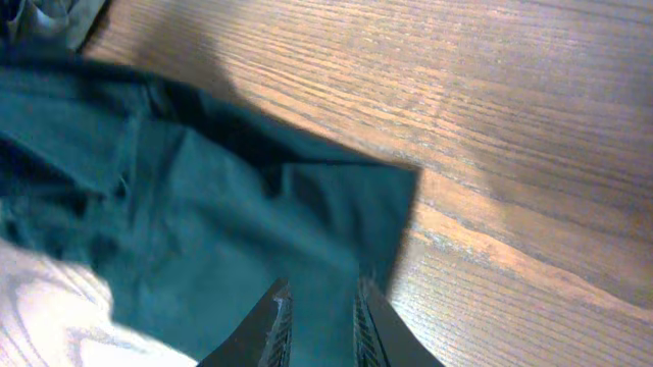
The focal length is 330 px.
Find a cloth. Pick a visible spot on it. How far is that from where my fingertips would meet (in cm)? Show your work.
Where the fingertips would meet: at (322, 303), depth ≈ 9.5 cm
Cloth: at (168, 190), depth ≈ 29.8 cm
Forward = object depth - fingertip depth = 29.8 - 9.5 = 20.3 cm
Right of the fingertips ≈ -13.9 cm
Down from the fingertips ≈ -2.7 cm
Total distance = √(forward² + right² + down²) = √(20.3² + (-13.9)² + (-2.7)²) = 24.8 cm
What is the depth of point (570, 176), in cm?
21.9
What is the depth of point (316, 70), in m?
0.292
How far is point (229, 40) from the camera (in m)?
0.330
